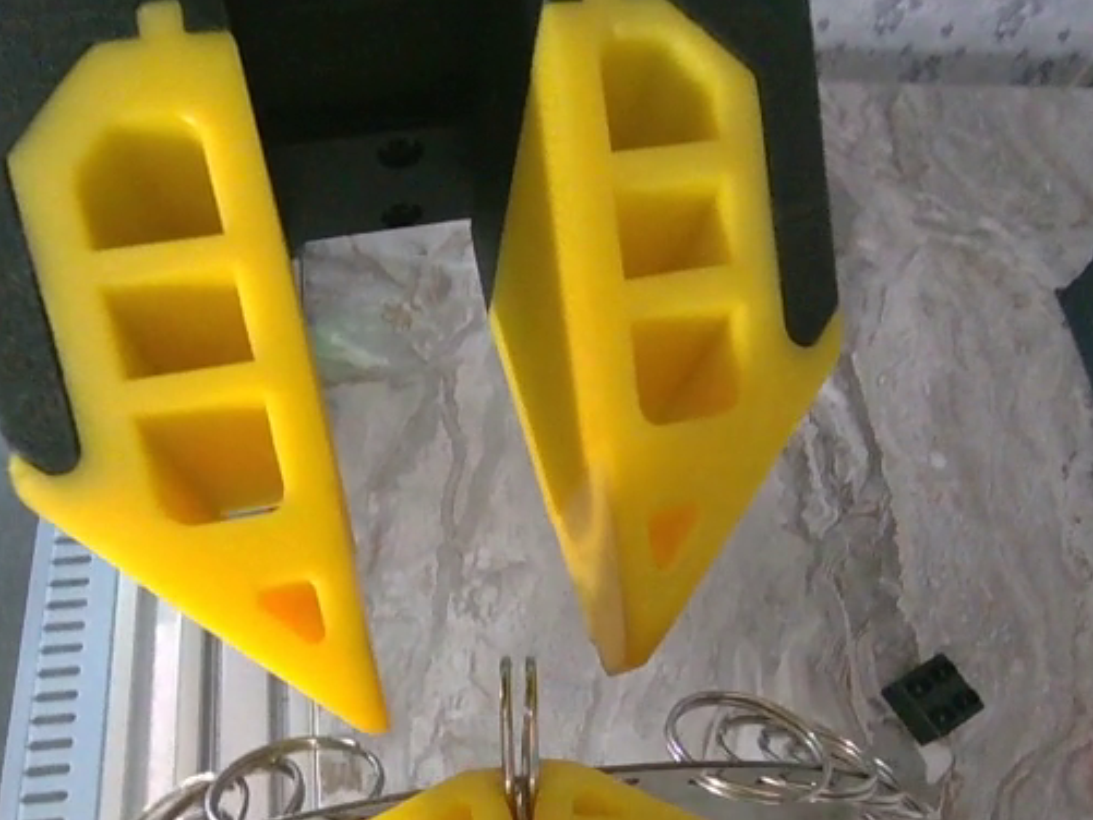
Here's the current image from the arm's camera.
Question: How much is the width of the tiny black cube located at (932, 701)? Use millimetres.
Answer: 35 mm

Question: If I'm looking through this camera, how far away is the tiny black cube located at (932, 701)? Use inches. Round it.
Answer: 16 in

